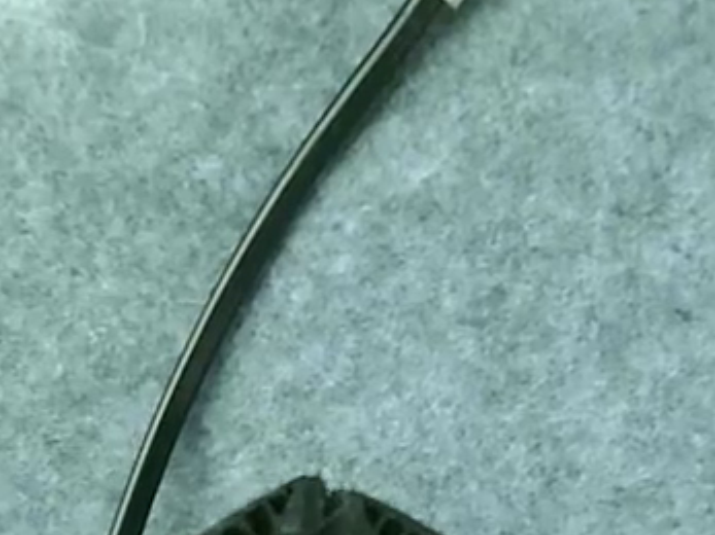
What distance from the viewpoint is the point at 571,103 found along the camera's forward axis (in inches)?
6.38

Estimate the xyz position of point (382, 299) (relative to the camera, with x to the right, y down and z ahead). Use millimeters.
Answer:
(4, 6, 165)

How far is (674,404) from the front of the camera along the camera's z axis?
16.6 centimetres

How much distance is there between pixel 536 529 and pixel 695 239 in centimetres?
6.0

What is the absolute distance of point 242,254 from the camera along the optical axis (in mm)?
162

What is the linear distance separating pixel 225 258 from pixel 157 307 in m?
0.01

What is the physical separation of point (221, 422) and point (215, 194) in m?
0.04

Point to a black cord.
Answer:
[246,274]

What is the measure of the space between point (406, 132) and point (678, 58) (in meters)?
0.05

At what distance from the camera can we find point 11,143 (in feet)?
0.53

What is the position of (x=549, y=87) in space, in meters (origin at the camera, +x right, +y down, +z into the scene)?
(0.033, -0.031, 0.162)

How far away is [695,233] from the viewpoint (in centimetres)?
16.4

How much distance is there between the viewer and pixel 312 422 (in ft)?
0.55

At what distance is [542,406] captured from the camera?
0.544 ft

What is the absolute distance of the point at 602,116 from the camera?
0.16 metres
